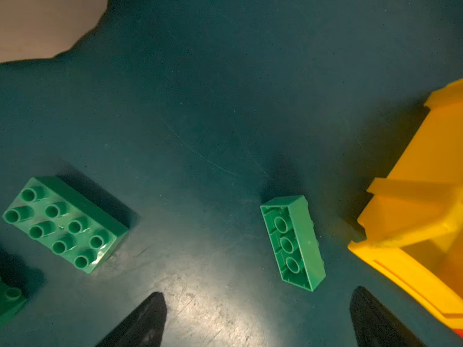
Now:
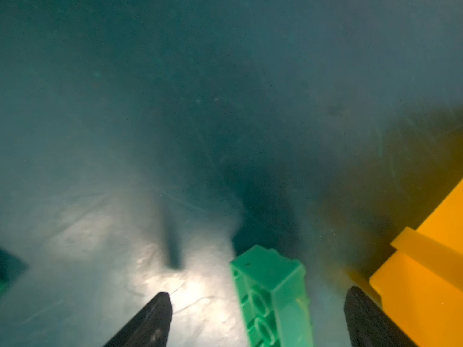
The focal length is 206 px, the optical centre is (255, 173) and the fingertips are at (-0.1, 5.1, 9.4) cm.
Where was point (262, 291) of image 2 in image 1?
[282, 211]
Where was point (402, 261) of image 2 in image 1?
[377, 200]
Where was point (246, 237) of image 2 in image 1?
[269, 192]
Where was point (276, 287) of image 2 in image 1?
[290, 204]
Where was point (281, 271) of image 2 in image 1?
[292, 198]
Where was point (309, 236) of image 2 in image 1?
[310, 190]
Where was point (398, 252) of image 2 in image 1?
[375, 196]
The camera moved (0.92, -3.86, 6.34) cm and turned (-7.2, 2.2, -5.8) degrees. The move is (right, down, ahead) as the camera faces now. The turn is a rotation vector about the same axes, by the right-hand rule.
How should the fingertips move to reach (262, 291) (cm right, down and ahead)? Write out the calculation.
Same point in image 1: (282, 211)
Lens distortion: small
Without the rotation = (282, 211) rotated by (7.2, -2.2, 5.8) degrees = (271, 187)
Parallax in y = 187 − 291 = -104 px
Pixels from centre = 187 − 173 = 14 px
Depth = (focal length × move down − pixels from centre × move ahead) ÷ parallax = (206 × (-3.86) − 14 × 6.34) ÷ (-104) = (-795.16 − 88.76) ÷ (-104) = -883.92 ÷ (-104) = 8.5 cm
Right of the camera ≈ 0.3 cm
Down from the camera ≈ 4.5 cm
From the fingertips = (right, down, depth) − fingertips = (0.3, 4.5, 8.5) − (-0.1, 5.1, 9.4) = (0.4, -0.6, -0.9) cm
Between the fingers? yes
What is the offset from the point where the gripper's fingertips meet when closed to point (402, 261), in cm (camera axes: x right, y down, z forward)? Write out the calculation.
Same point in image 1: (377, 200)
Lens distortion: small
Without the rotation = (377, 200) rotated by (7.2, -2.2, 5.8) degrees = (363, 185)
Parallax in y = 185 − 261 = -76 px
Pixels from centre = 185 − 173 = 12 px
Depth = (focal length × move down − pixels from centre × move ahead) ÷ parallax = (206 × (-3.86) − 12 × 6.34) ÷ (-76) = (-795.16 − 76.08) ÷ (-76) = -871.24 ÷ (-76) = 11.5 cm
Right of the camera ≈ 8.2 cm
Down from the camera ≈ 4.5 cm
From the fingertips = (right, down, depth) − fingertips = (8.2, 4.5, 11.5) − (-0.1, 5.1, 9.4) = (8.3, -0.6, 2.1) cm
Between the fingers? no
